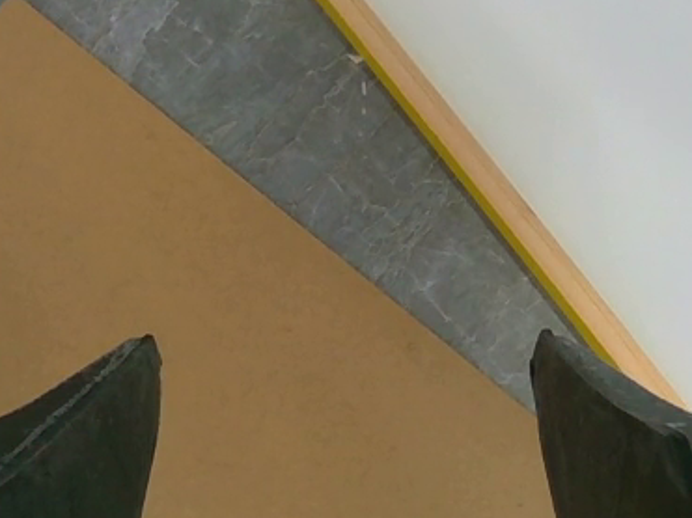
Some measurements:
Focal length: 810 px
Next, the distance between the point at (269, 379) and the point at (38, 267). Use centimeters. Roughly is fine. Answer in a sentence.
The direct distance between the point at (269, 379) and the point at (38, 267) works out to 13 cm.
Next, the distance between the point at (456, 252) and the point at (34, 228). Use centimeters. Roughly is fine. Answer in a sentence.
The direct distance between the point at (456, 252) and the point at (34, 228) works out to 22 cm.
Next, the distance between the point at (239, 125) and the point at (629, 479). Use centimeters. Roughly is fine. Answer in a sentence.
The direct distance between the point at (239, 125) and the point at (629, 479) works out to 37 cm.
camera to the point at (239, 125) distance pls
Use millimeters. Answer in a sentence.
In camera coordinates, the point at (239, 125) has a depth of 441 mm.
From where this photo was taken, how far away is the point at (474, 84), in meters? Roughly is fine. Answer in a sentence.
The point at (474, 84) lies at roughly 0.44 m from the camera.
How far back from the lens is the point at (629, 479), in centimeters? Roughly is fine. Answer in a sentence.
In camera coordinates, the point at (629, 479) has a depth of 10 cm.
